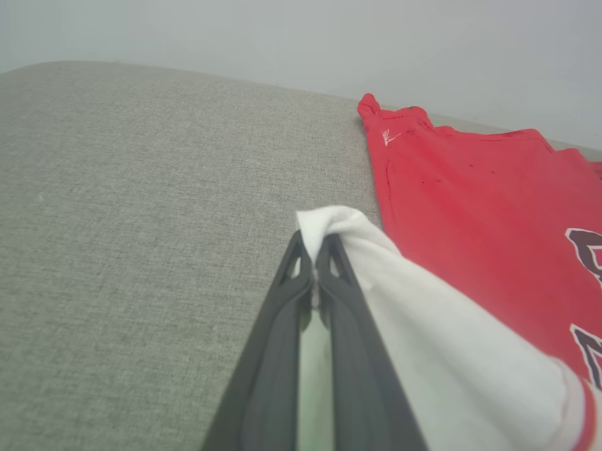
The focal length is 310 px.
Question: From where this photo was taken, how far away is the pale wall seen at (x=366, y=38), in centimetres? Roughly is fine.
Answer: about 46 centimetres

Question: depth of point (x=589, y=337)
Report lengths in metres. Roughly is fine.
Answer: about 0.15 metres

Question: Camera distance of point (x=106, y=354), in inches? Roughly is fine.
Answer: about 5 inches

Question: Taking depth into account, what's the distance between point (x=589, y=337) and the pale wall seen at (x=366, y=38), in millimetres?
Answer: about 474 millimetres

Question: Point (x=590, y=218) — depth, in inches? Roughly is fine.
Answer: about 9 inches

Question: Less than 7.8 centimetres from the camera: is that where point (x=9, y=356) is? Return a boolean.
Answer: false

